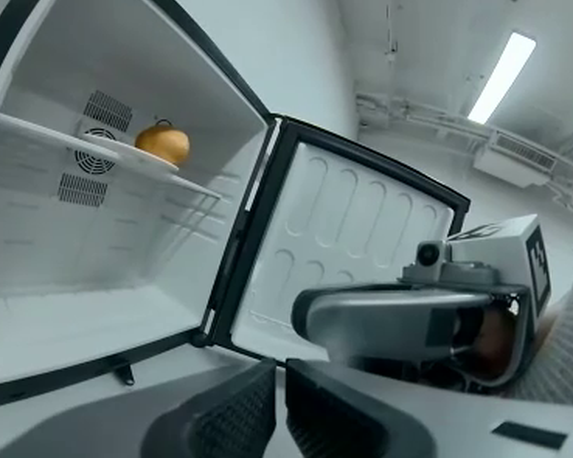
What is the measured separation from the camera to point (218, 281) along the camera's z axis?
434 millimetres

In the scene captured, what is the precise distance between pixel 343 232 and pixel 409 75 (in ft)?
9.148

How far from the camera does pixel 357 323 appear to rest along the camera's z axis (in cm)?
10.2

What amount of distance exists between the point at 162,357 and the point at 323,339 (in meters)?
0.411

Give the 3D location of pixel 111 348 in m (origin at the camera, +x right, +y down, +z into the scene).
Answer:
(-0.261, 0.177, 0.274)

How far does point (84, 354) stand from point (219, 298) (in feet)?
0.808

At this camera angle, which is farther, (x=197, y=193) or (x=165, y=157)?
(x=197, y=193)

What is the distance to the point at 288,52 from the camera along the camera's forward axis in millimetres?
1297

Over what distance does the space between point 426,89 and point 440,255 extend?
10.132 ft

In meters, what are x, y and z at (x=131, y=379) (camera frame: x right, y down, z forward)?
(-0.243, 0.237, 0.286)

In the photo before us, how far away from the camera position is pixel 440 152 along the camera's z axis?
2956mm

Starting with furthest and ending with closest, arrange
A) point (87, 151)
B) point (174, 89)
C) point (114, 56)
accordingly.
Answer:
point (174, 89) → point (114, 56) → point (87, 151)

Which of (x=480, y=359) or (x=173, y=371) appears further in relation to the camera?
(x=173, y=371)

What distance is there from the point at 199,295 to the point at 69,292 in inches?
9.90

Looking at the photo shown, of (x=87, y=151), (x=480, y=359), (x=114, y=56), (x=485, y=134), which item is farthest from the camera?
(x=485, y=134)

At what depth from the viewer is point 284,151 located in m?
0.406

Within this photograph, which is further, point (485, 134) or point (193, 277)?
point (485, 134)

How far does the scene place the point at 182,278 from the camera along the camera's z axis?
450 mm

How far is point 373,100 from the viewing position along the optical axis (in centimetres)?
267.7

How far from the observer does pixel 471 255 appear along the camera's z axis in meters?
0.141

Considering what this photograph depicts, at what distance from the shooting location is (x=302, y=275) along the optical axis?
42.7 centimetres

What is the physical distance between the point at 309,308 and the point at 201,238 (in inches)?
15.07

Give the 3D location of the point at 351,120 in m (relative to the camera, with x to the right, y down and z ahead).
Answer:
(0.852, -1.419, 2.882)
